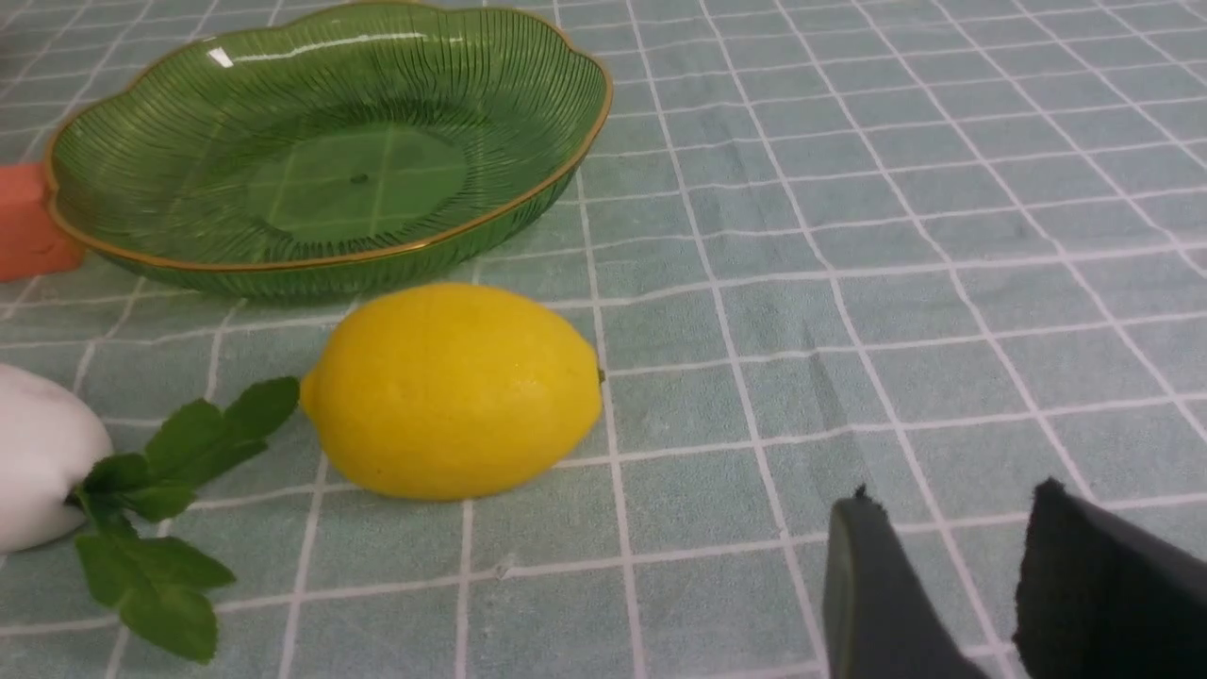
Query: I'd like to know the width of the yellow lemon. Give it in cm. Just the number.
Result: 8.8
Query: what depth is the yellow lemon at
Give it in cm. Just the number.
Result: 23.4
Query: Distance of the orange cube from the lens? Give it in cm. Just the number.
Result: 36.2
Query: What is the true 3D distance from the yellow lemon at (453,390) to the orange cube at (25,235)? Give it in cm. Just the number.
Result: 25.0
